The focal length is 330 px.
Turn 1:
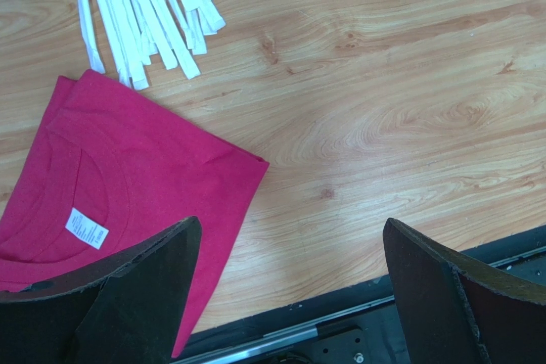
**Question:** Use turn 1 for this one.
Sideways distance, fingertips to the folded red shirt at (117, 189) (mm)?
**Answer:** Best guess: 179 mm to the left.

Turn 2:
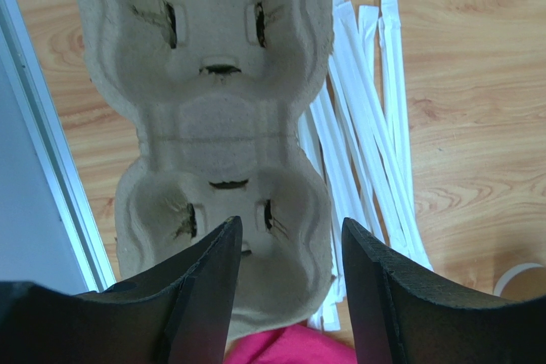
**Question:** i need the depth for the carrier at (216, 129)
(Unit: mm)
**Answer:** Roughly 149 mm from the viewpoint.

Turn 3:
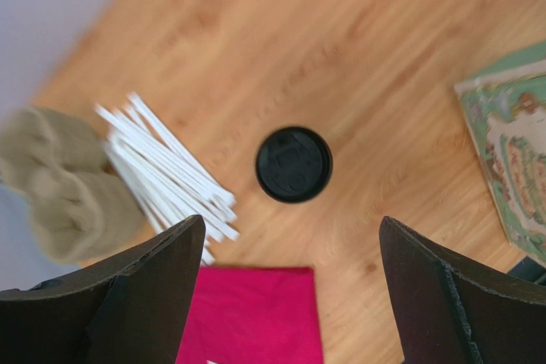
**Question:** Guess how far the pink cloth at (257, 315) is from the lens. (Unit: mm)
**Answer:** Estimated at 453 mm.

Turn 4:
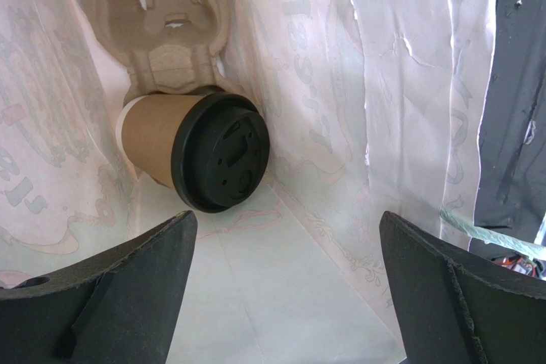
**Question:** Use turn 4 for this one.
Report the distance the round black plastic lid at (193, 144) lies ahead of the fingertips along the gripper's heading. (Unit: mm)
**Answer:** Around 72 mm forward.

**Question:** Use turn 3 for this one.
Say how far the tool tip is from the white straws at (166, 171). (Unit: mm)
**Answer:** 400 mm in a straight line.

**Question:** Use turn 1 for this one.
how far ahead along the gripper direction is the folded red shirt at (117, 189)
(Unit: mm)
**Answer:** 126 mm forward.

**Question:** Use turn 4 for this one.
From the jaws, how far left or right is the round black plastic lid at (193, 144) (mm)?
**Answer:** I'd say 63 mm to the left.

